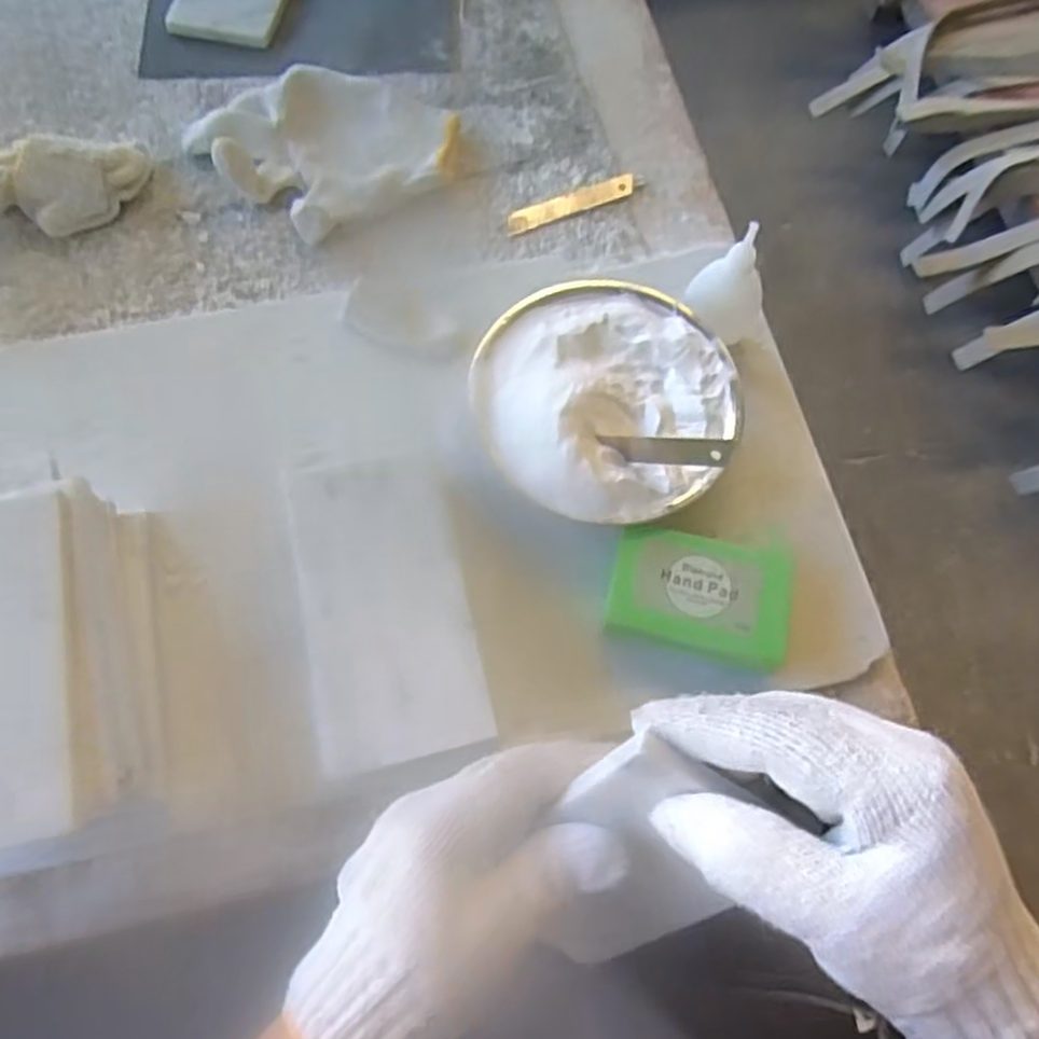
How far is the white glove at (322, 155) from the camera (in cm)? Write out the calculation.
Endpoints: (183, 148), (458, 118)
Actual size ~ 18.5 cm
Apparent size = sqrt((458 - 183)**2 + (148 - 118)**2) = 277 px
Focal length ~ 810 px
Depth = focal length * actual size / apparent size = 810 * 18.5 / 277 = 54.1 cm
